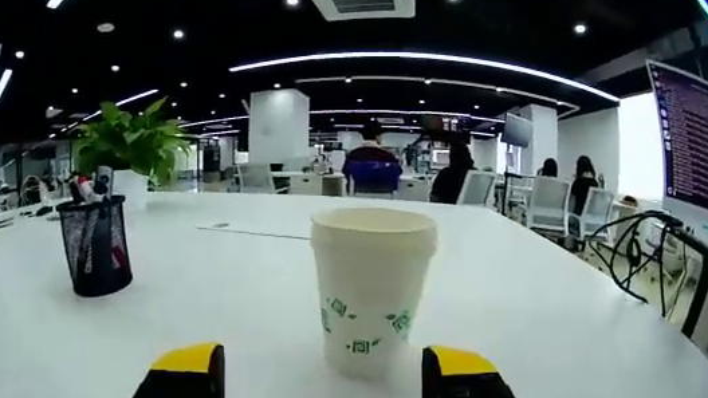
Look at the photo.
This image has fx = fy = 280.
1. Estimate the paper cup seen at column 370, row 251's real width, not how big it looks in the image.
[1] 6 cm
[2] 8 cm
1
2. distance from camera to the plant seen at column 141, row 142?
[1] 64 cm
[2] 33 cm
1
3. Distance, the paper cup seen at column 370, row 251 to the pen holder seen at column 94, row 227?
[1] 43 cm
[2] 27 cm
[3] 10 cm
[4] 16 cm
2
